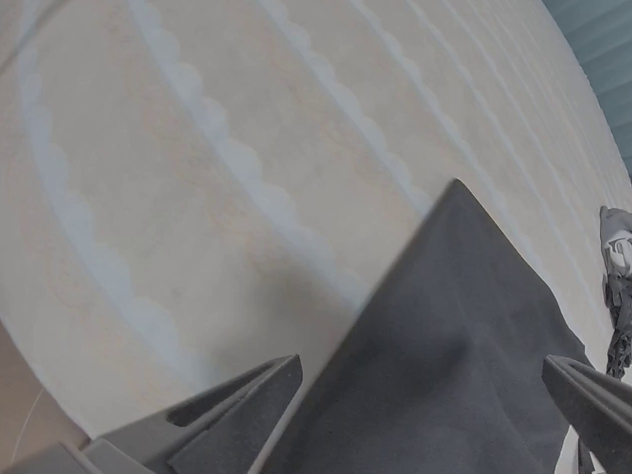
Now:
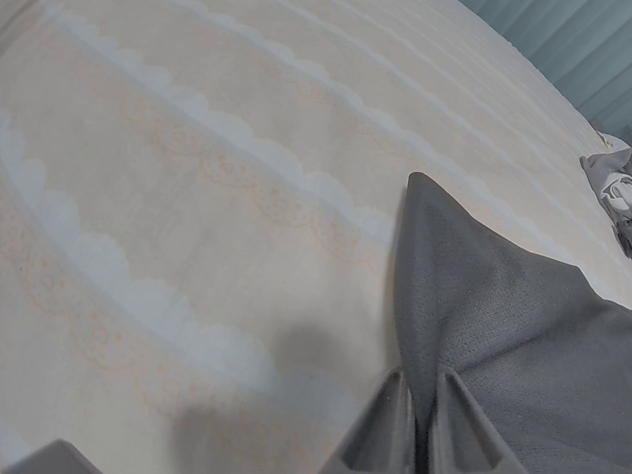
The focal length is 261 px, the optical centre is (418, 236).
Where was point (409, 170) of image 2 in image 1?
[453, 173]
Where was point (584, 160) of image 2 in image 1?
[604, 209]
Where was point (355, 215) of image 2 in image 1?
[410, 191]
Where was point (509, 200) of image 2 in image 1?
[519, 219]
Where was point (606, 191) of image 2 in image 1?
[611, 244]
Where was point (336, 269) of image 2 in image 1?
[389, 221]
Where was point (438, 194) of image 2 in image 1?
[468, 196]
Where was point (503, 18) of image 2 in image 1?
[590, 48]
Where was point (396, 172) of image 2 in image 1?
[446, 171]
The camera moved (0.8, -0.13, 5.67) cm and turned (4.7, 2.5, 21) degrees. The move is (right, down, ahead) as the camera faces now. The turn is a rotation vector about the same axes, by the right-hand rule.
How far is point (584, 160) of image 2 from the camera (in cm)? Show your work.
Same point in image 1: (604, 209)
Lens distortion: too large to triangulate
Depth by eye: about 47.2 cm
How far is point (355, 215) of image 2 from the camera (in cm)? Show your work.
Same point in image 1: (410, 191)
Lens distortion: small
With the camera's turn undone = (410, 191) rotated by (-4.7, -2.5, -21) degrees = (387, 220)
Parallax in x = 387 - 355 = 32 px
Pixels from centre = 387 - 418 = -31 px
Depth = (focal length * move right - pixels from centre * move ahead) / parallax = (261 * 0.8 - (-31) * 5.67) / 32 = (208.8 - (-175.77)) / 32 = 384.57 / 32 = 12.0 cm
